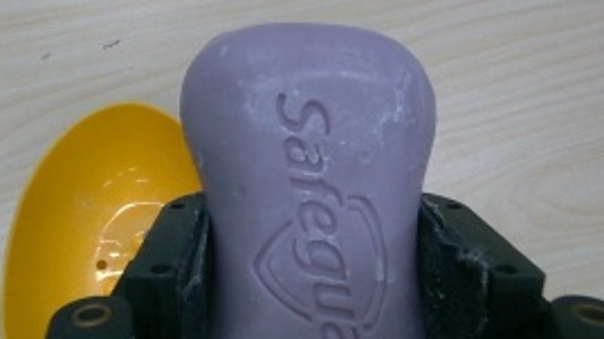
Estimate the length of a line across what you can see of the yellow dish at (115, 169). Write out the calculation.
Real size ≈ 8.4 cm
Edges: (1, 312), (170, 117)
Size in the image = √((170 - 1)² + (312 - 117)²) = 258 px
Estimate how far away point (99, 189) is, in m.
0.186
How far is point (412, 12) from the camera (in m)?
0.268
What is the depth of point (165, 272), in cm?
6.9
